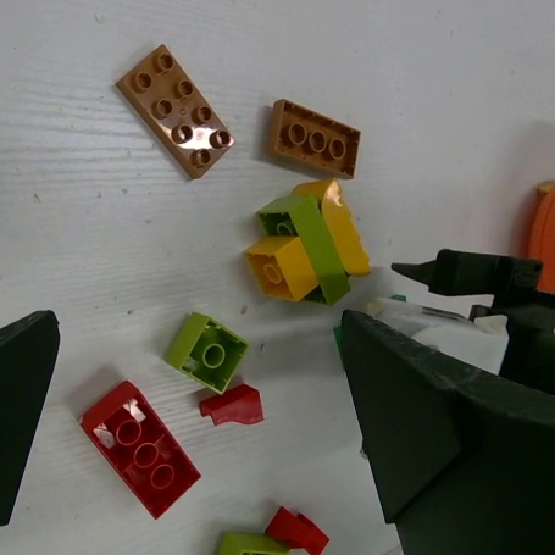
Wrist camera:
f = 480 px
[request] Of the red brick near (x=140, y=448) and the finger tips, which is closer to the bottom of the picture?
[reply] the red brick near (x=140, y=448)
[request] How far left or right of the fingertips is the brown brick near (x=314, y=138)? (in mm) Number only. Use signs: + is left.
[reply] -68
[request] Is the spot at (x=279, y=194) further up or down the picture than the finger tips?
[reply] up
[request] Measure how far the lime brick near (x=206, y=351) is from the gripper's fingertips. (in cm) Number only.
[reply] 11.5
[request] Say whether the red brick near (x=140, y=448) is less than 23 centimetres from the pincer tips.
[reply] yes
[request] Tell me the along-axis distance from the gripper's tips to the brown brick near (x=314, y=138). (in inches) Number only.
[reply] 6.6
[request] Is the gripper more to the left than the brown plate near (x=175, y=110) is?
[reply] no
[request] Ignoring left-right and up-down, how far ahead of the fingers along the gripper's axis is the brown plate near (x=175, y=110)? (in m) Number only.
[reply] 0.137
